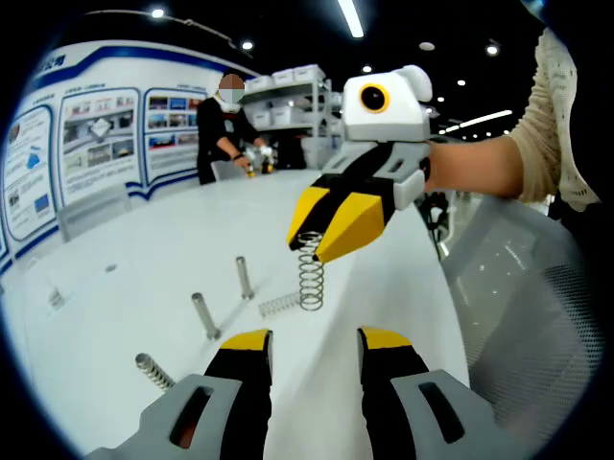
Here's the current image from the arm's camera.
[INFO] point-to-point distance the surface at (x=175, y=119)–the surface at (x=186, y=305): 240.9 cm
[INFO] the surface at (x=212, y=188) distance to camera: 102.9 cm
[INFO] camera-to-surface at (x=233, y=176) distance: 142.1 cm
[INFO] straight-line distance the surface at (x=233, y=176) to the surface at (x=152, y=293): 134.9 cm
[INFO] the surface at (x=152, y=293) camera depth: 22.8 cm
